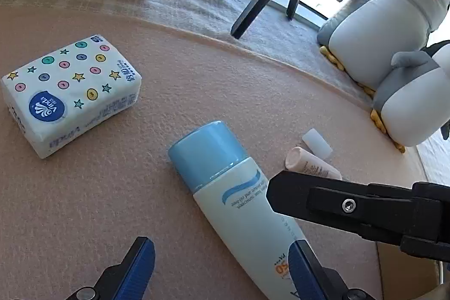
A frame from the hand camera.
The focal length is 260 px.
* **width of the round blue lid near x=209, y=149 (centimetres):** 4.0
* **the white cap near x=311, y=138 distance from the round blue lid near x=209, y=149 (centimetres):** 12.6
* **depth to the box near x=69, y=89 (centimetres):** 11.9
